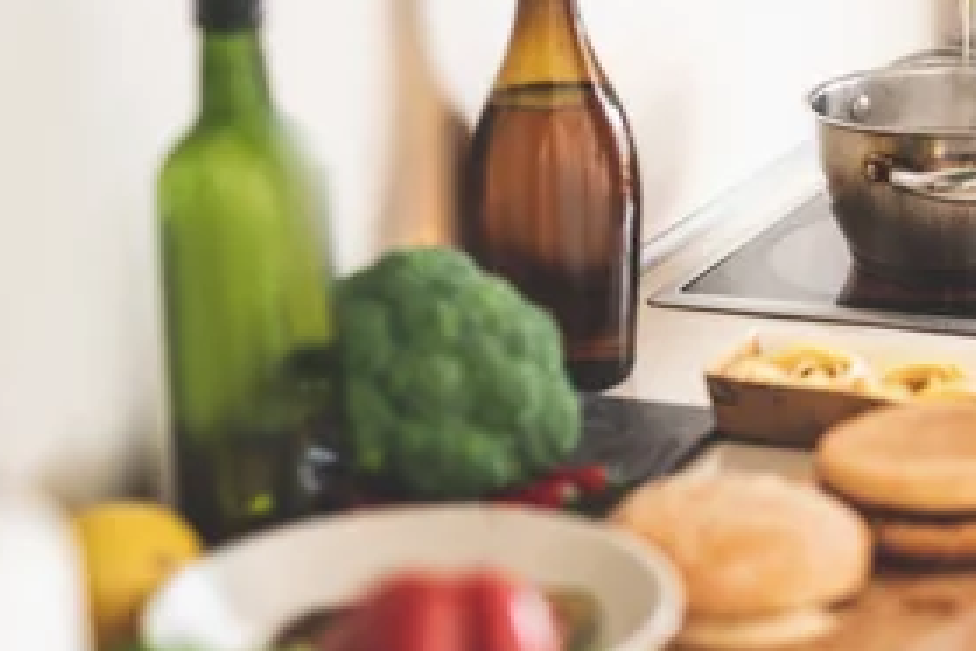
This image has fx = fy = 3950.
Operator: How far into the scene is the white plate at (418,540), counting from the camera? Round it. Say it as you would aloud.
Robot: one hundred seventy-nine centimetres
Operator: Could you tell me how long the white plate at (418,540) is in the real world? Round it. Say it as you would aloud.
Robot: twenty-four centimetres
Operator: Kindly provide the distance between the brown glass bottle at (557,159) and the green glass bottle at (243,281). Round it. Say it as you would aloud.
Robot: twenty-nine centimetres
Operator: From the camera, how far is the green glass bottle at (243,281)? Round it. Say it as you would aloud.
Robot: one hundred eighty-five centimetres
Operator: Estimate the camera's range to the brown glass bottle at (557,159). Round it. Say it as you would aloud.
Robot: two hundred ten centimetres
